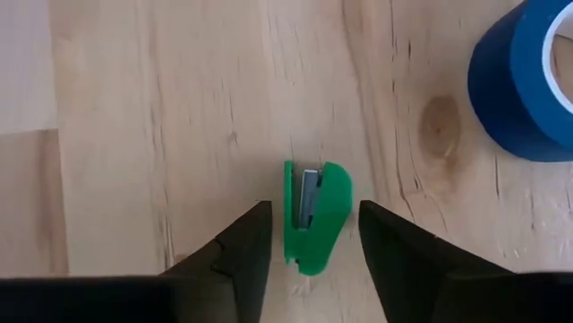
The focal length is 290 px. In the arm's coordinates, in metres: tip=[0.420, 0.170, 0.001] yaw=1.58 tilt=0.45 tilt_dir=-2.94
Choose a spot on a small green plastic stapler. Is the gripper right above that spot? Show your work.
Small green plastic stapler: at (318, 215)
Going straight down, the gripper lands at: (320, 211)
Gap right in the image ≈ -0.001 m
Gap up in the image ≈ -0.001 m
Image right, in the arm's axes = (cos(yaw), sin(yaw)) = (cos(1.58), sin(1.58)) = (-0.009, 1.000)
Image up, in the arm's axes = (-sin(yaw), cos(yaw)) = (-1.000, -0.009)
Move = gap right × image right + gap up × image up = -0.001 × (-0.009, 1.000) + (-0.001) × (-1.000, -0.009) = (0.001, -0.001) m
New position = tip + move = (0.420, 0.170) + (0.001, -0.001) = (0.421, 0.169) m
Distance to move = √(0.001² + (-0.001)²) = 0.001 m
Lined up (within 0.02 m)? 0.001 < 0.02, so yes
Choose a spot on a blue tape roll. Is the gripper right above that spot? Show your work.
Blue tape roll: at (528, 82)
Going straight down, the gripper lands at: (320, 211)
Gap right in the image ≈ 0.065 m
Gap up in the image ≈ 0.042 m
Image right, in the arm's axes = (cos(yaw), sin(yaw)) = (cos(1.58), sin(1.58)) = (-0.009, 1.000)
Image up, in the arm's axes = (-sin(yaw), cos(yaw)) = (-1.000, -0.009)
Move = gap right × image right + gap up × image up = 0.065 × (-0.009, 1.000) + 0.042 × (-1.000, -0.009) = (-0.043, 0.065) m
New position = tip + move = (0.420, 0.170) + (-0.043, 0.065) = (0.377, 0.235) m
Distance to move = √((-0.043)² + 0.065²) = 0.078 m
Lined up (within 0.02 m)? 0.078 ≥ 0.02, so no
